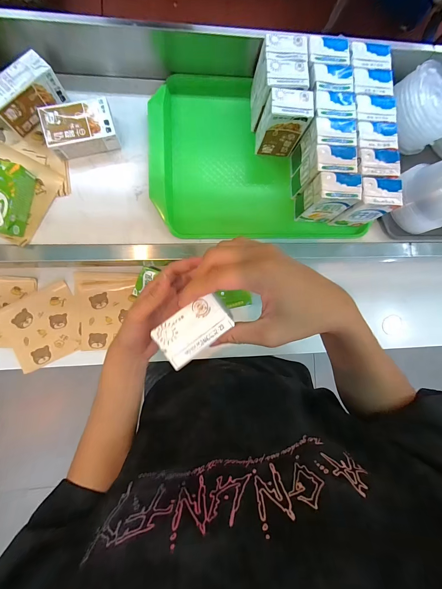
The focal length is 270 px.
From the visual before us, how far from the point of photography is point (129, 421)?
341 mm

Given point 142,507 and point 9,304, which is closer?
point 142,507

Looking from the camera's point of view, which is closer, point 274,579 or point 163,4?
point 274,579

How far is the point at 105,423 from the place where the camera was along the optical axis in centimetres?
32.2

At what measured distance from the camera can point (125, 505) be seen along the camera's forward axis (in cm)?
22.8

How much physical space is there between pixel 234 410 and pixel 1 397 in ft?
4.887

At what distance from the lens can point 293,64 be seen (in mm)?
400

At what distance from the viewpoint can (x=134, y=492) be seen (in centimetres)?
23.8

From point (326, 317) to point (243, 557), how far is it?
179 mm

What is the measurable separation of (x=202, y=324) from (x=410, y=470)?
20.8 centimetres

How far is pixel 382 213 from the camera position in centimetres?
44.7

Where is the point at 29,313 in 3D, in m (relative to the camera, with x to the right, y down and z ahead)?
(-0.397, 0.040, 0.555)

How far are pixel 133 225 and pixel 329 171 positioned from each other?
330 millimetres

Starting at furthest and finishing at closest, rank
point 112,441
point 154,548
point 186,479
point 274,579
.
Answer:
point 112,441 → point 186,479 → point 154,548 → point 274,579

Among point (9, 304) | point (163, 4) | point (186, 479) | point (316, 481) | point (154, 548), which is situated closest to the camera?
point (154, 548)

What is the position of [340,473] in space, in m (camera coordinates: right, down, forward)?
(0.097, 0.144, 0.216)

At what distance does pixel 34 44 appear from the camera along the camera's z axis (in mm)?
462

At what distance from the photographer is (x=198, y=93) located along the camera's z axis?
0.486 meters

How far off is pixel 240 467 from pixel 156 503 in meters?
0.077

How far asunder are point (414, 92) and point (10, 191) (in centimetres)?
66.7

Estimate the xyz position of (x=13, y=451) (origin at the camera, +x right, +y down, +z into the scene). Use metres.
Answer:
(-1.016, 0.770, 1.313)

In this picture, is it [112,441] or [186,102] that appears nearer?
[112,441]

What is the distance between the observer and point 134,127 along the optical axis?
48.4cm
